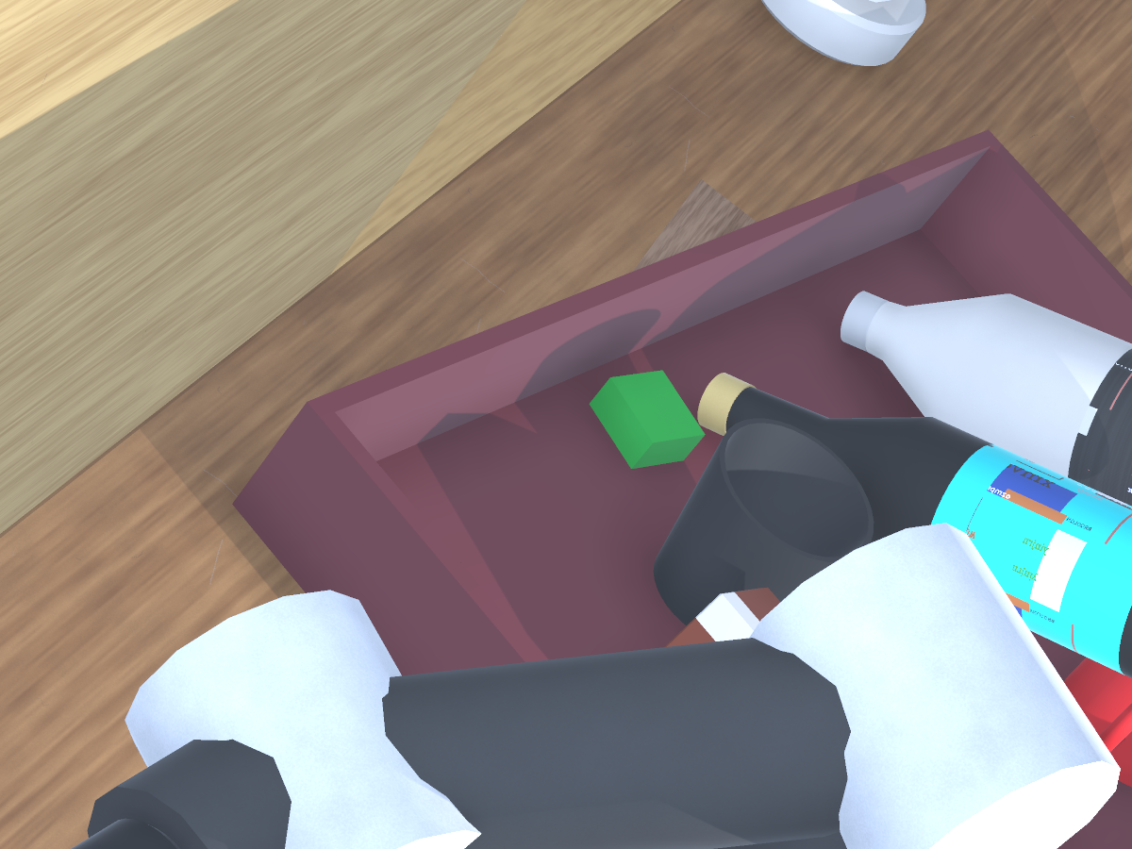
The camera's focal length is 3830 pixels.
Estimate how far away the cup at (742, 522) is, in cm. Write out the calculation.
True size ≈ 10.8 cm
Edge pixels: (654, 580), (840, 458)
Apparent size = √((840 - 654)² + (580 - 458)²) = 222 px
Distance from the camera = focal length · true size / apparent size = 3830 · 10.8 / 222 = 186.3 cm
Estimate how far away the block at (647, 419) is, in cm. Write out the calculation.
True size ≈ 5.2 cm
Edge pixels: (618, 376), (675, 461)
Apparent size = √((675 - 618)² + (461 - 376)²) = 102 px
Distance from the camera = focal length · true size / apparent size = 3830 · 5.2 / 102 = 195.3 cm
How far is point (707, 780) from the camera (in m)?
1.273
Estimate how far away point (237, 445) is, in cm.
178.8
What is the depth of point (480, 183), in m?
2.019
